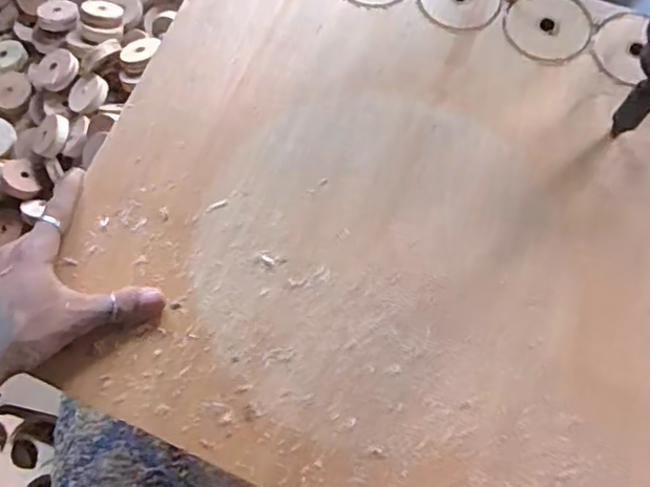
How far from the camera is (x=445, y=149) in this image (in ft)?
1.618

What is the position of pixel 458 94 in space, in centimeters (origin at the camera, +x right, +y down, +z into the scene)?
(9.9, -11.3, 50.9)

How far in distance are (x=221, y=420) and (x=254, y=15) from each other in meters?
0.316

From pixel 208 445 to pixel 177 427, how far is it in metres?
0.023

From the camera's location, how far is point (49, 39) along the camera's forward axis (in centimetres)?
101.1

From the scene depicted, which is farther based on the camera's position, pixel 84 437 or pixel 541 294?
pixel 84 437

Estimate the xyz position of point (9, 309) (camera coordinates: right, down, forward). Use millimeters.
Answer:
(-196, 41, 391)

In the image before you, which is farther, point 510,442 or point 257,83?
point 257,83

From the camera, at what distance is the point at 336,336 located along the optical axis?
0.443 meters

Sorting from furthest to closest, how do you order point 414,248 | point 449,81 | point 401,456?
point 449,81 → point 414,248 → point 401,456

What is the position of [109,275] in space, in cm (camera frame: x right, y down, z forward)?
(-15.3, 2.3, 45.0)

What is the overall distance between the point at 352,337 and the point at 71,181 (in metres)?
0.231

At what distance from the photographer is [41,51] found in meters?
1.009

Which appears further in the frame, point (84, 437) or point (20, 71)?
point (20, 71)

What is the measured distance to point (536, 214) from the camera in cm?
47.8

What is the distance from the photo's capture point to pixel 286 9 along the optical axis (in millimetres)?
528

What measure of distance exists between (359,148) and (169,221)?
0.149 meters

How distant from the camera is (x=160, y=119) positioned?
484mm

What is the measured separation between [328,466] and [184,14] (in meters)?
0.361

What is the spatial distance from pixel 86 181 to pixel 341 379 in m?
0.232

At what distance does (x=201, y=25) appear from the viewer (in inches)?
20.33

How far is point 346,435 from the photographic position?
424 millimetres

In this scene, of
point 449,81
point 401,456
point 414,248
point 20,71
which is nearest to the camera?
point 401,456
